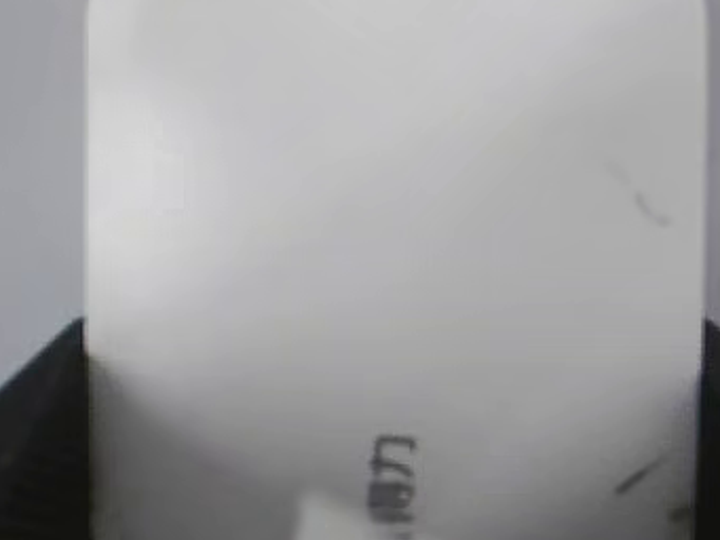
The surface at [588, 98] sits 9.8 cm from the camera.
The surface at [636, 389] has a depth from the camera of 10.3 cm.
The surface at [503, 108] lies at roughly 9.9 cm from the camera.
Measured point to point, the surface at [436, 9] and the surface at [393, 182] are 1.7 cm apart.
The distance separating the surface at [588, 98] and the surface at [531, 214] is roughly 1.3 cm.
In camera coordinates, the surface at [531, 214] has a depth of 10.0 cm.
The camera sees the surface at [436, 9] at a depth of 9.8 cm.
